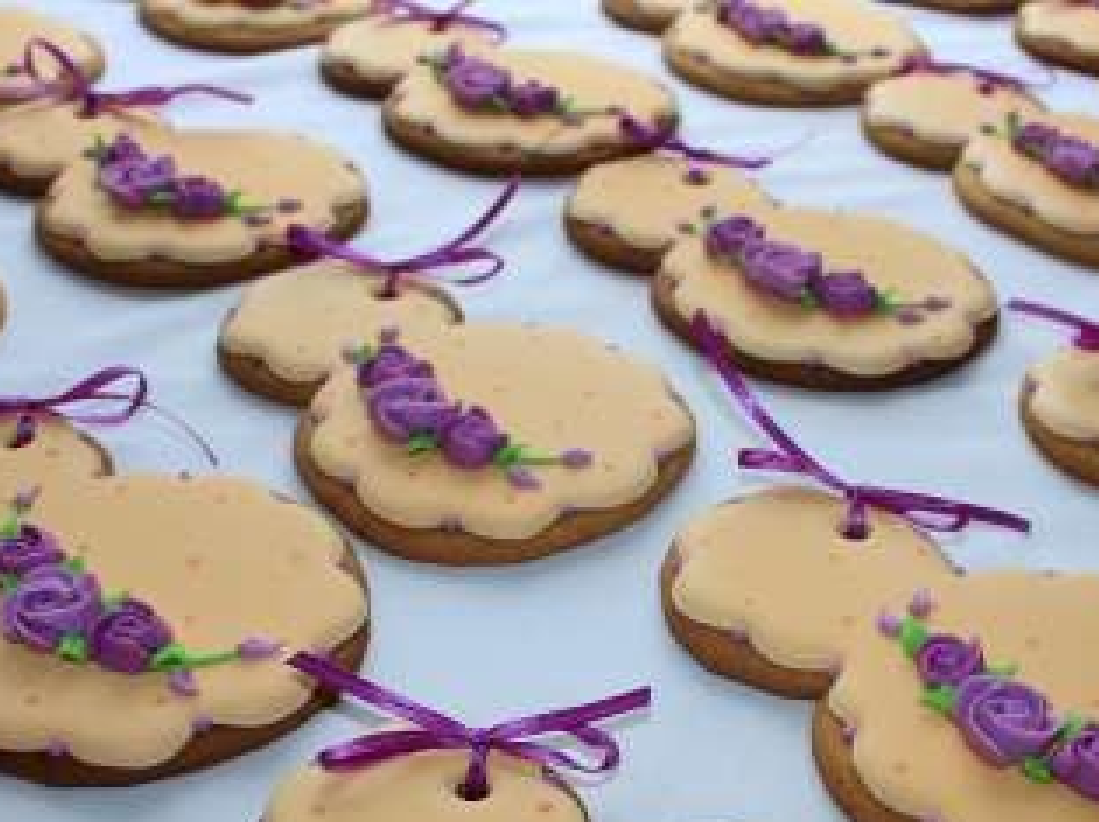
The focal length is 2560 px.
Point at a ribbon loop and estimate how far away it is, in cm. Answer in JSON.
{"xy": [474, 739], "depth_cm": 31.4}
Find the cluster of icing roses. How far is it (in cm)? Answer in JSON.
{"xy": [1030, 722], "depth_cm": 31.8}
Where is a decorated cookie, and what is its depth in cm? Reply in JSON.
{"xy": [127, 627], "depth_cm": 32.0}
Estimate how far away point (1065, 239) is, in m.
0.443
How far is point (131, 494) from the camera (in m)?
0.351
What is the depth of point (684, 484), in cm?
37.7
